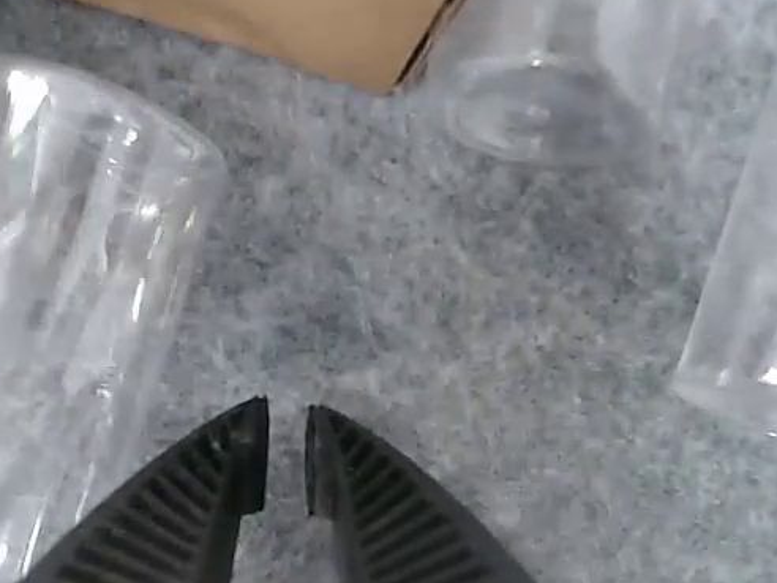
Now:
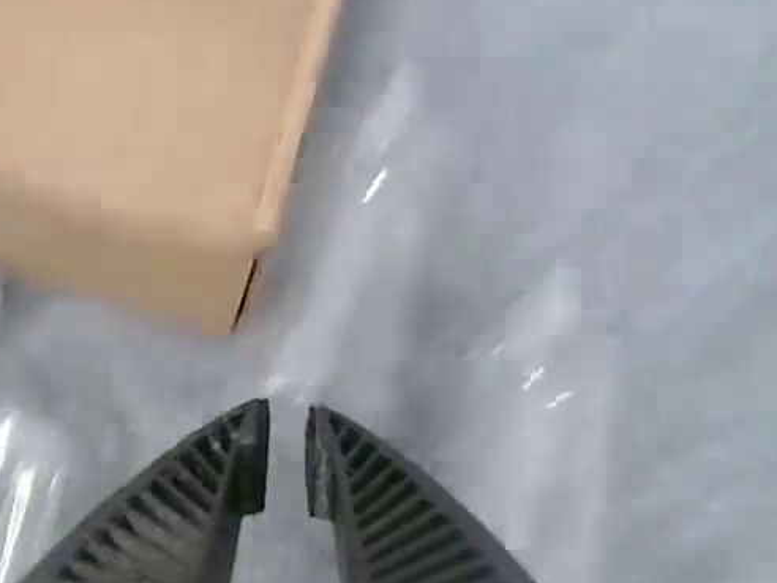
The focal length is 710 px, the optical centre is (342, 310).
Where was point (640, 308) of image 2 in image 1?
out of view
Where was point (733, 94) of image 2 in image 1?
out of view
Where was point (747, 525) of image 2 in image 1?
out of view
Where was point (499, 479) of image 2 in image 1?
[735, 311]
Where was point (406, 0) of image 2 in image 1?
out of view
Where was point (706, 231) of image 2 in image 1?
out of view
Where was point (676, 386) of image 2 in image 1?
out of view
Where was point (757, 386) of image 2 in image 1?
out of view
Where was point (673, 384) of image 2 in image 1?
out of view
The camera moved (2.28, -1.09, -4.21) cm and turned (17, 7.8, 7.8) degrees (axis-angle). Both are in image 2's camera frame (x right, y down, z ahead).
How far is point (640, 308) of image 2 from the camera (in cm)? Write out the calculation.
Match in image 1: out of view, so can't triangulate
Depth by eye ≈ 24.1 cm
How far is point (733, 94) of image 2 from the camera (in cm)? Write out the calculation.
Match in image 1: out of view, so can't triangulate
Depth by eye ≈ 29.0 cm
